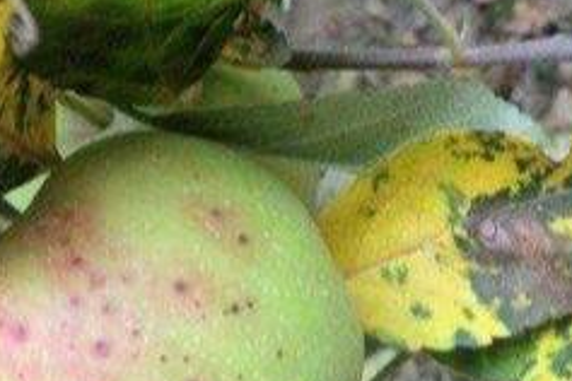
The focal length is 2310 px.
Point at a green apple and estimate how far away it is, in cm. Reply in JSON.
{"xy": [138, 365], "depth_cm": 32.9}
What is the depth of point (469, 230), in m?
0.370
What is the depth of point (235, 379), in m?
0.334
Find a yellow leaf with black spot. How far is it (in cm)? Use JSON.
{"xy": [505, 227], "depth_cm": 36.7}
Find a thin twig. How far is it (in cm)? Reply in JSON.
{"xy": [553, 51], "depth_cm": 39.3}
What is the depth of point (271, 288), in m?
0.340
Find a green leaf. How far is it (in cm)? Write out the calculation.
Position in the image: (355, 124)
Endpoints: (153, 124), (524, 114)
Size in pixels = √((524 - 153)² + (124 - 114)²) = 371 px
Real size ≈ 6.1 cm
Distance = focal length · real size / size in pixels = 2310 · 6.1 / 371 = 38.0 cm
